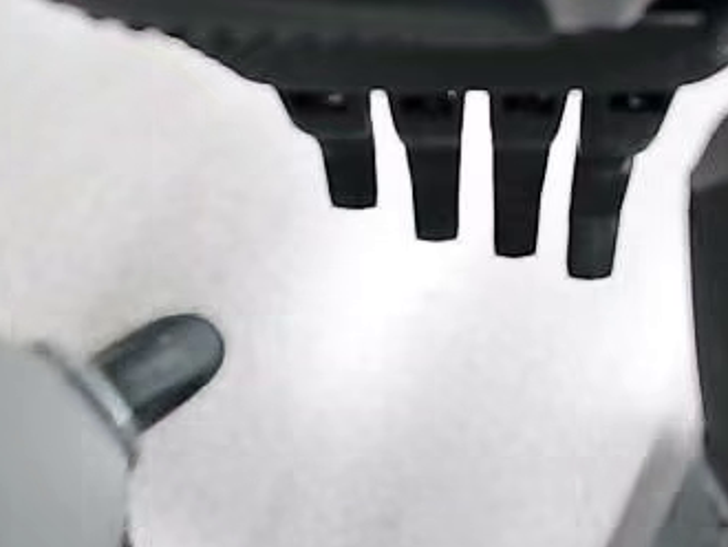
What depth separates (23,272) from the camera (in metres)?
0.54

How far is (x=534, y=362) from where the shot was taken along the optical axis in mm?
582

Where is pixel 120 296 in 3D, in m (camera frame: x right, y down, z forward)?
(-0.182, 0.018, 0.549)

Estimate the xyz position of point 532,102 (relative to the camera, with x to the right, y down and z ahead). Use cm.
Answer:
(2.6, -2.6, 10.1)

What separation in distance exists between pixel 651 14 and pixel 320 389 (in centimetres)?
51.2

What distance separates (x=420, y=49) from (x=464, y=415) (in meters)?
0.52

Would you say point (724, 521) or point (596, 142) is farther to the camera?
point (596, 142)

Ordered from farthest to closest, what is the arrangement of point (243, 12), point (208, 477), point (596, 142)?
1. point (208, 477)
2. point (596, 142)
3. point (243, 12)

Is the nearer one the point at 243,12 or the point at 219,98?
the point at 243,12

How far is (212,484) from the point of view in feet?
1.76

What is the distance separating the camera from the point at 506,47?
0.07 metres

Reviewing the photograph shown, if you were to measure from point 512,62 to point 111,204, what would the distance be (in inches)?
20.66

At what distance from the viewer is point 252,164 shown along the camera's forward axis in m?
0.58

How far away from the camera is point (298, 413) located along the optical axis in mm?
553

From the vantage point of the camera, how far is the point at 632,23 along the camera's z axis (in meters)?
0.07

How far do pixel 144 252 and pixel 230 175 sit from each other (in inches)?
3.57

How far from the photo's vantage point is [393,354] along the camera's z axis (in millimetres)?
569

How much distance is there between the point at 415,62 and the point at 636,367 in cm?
58.1

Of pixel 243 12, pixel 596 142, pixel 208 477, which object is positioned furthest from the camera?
pixel 208 477

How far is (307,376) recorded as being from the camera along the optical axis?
0.56 metres

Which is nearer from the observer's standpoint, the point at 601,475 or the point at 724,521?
the point at 724,521

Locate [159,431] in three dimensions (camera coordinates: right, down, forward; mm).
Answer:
(-152, 120, 538)

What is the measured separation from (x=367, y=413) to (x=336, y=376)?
40 millimetres
